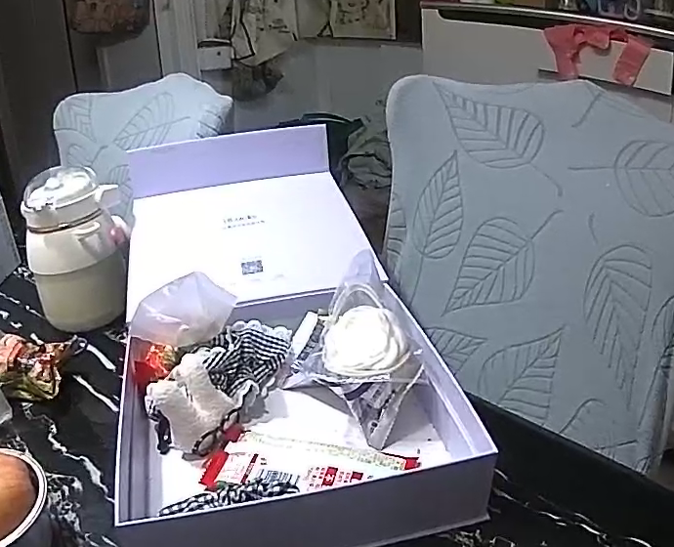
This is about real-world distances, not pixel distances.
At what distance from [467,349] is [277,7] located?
1957 millimetres

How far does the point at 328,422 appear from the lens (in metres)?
0.44

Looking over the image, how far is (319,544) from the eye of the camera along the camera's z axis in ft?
1.06

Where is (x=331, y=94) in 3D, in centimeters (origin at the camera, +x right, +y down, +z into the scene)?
(-1.9, -76.9, 248.4)

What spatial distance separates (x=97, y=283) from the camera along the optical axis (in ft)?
1.83

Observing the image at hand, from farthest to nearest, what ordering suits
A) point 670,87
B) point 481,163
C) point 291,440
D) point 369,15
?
point 369,15, point 670,87, point 481,163, point 291,440

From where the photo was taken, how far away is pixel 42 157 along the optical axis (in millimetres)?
3395

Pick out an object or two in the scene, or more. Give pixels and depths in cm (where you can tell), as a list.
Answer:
- white plush toy (189,401): 39.6 cm
- clear plastic bag (183,306)
- pale lilac open box (300,535): 31.4 cm
- cream kettle (75,252): 53.4 cm
- leaf-pattern cover (564,257): 63.7 cm
- black-and-white checked cloth (256,350): 46.3 cm

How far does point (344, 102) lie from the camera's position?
2.46 metres

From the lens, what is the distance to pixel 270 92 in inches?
91.66

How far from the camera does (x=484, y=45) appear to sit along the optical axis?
165.5cm

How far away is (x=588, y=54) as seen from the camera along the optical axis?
1.41 meters

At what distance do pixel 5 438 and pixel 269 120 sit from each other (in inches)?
81.64

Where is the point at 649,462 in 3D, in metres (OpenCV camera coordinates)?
(0.350, 0.194, 0.577)

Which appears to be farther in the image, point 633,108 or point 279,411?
point 633,108

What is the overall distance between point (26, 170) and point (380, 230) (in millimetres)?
2664

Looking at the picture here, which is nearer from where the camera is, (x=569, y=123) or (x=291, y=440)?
(x=291, y=440)

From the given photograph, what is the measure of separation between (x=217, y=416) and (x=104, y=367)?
0.589 ft
